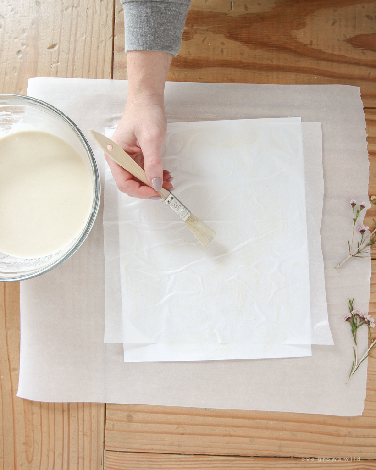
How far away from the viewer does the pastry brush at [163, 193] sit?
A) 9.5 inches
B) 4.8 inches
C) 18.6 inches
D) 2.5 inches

C)

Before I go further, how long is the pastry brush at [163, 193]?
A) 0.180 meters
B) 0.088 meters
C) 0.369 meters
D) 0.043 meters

A)

